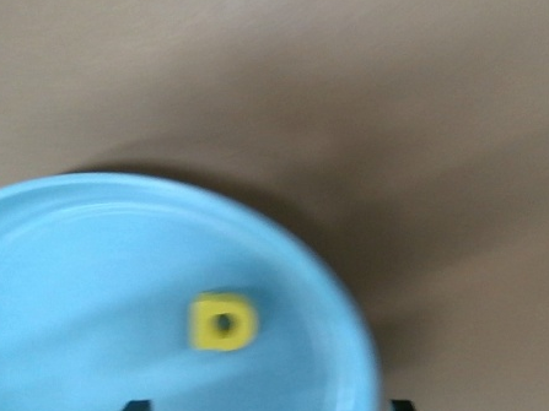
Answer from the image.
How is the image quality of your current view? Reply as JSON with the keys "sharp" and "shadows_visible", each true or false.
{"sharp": false, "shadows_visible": true}

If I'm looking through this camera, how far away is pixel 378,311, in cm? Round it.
Approximately 21 cm.

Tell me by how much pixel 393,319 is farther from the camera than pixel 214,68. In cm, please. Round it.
I'd say 3 cm.

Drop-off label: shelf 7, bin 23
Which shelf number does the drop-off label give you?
The label gives shelf 7.

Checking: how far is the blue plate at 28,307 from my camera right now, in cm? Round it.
About 20 cm from the camera.

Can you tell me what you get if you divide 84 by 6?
84 divided by 6 is 14.

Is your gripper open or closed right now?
My gripper looks open, with its two dark fingertips apart at the bottom edge of the view.

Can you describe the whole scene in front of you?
A round, light blue plate sits on a plain brownish surface, partly cut off by the edge of the view. A small yellow piece with a hole in it rests on the plate. Two dark tips show at the bottom edge, and soft shadows fall across the surface.

